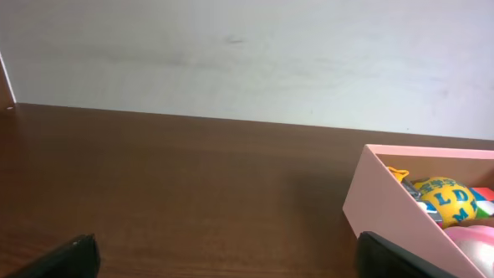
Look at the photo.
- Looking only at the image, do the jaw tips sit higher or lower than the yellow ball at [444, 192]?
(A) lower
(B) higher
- (A) lower
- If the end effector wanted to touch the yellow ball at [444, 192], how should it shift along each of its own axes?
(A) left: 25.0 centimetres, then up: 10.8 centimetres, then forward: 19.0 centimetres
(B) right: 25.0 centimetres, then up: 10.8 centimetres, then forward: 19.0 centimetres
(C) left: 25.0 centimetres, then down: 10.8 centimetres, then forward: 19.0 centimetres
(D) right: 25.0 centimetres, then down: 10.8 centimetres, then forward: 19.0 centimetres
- (D) right: 25.0 centimetres, then down: 10.8 centimetres, then forward: 19.0 centimetres
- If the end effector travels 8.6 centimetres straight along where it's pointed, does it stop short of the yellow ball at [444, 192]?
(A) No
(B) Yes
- (B) Yes
